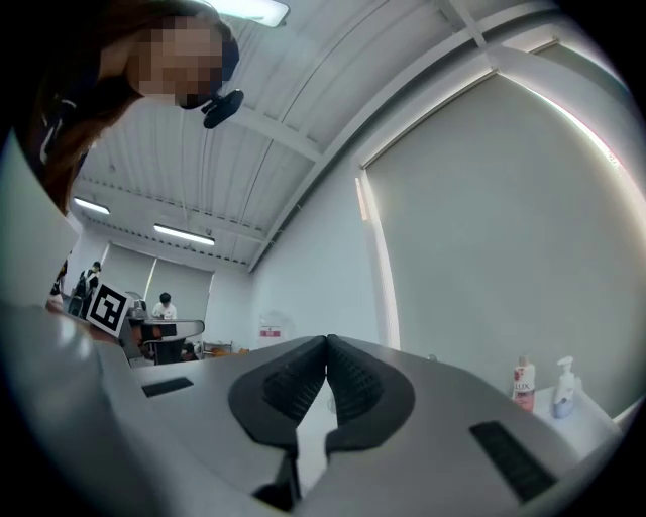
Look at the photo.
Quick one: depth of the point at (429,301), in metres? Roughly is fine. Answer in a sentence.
The point at (429,301) is at a depth of 0.7 meters.
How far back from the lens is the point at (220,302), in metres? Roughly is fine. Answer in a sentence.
The camera's distance to the point at (220,302) comes out to 4.0 meters.
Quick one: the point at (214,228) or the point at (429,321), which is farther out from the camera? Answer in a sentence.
When the point at (429,321) and the point at (214,228) are compared by camera distance, the farther is the point at (214,228).
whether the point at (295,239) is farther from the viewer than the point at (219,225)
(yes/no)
No.
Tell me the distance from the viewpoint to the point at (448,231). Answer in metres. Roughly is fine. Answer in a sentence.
The z-distance from the camera to the point at (448,231) is 0.7 meters.
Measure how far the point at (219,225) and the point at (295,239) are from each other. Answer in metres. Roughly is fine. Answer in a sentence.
In the real scene, the point at (219,225) and the point at (295,239) are separated by 1.8 meters, point to point.
